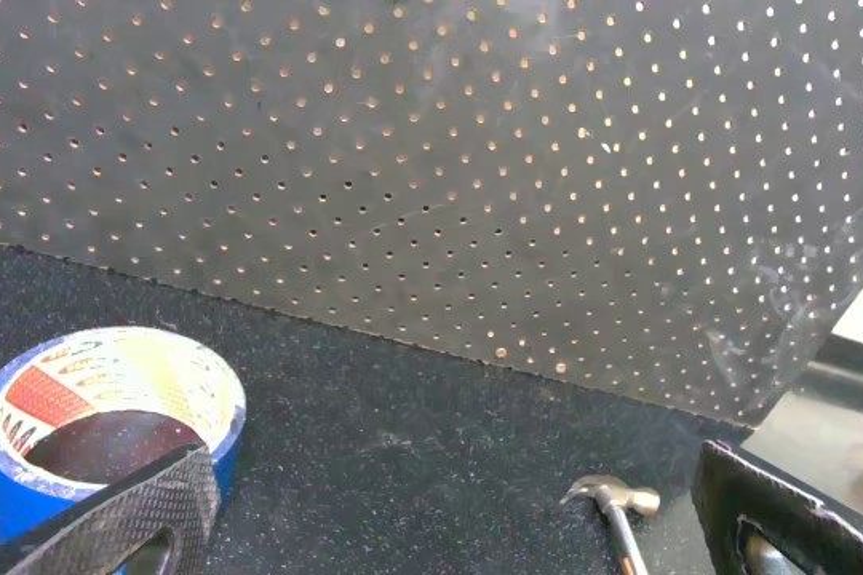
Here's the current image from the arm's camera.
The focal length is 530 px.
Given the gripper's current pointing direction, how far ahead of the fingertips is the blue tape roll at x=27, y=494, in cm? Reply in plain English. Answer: Depth-wise, along the approach, the blue tape roll at x=27, y=494 lies in front of the fingers by 4.2 cm.
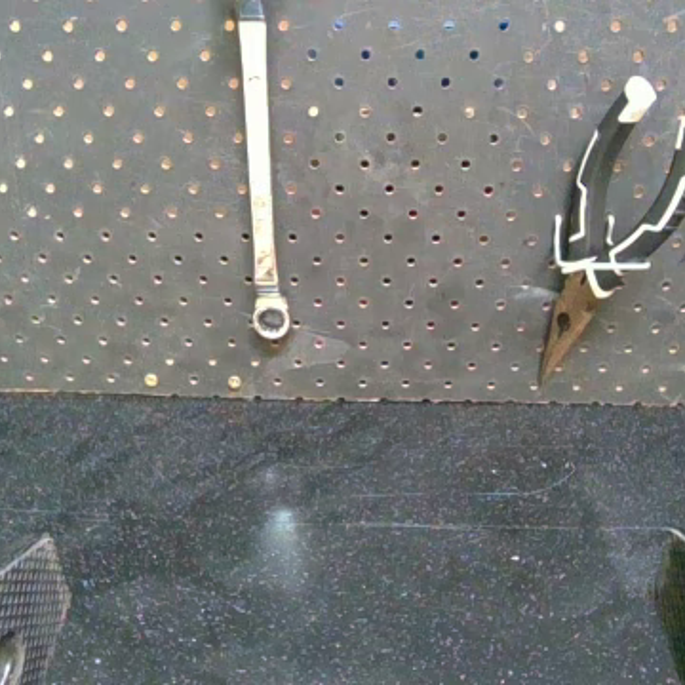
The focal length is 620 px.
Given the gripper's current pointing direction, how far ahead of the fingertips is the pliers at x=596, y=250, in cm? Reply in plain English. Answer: Depth-wise, along the approach, the pliers at x=596, y=250 lies in front of the fingers by 25.4 cm.
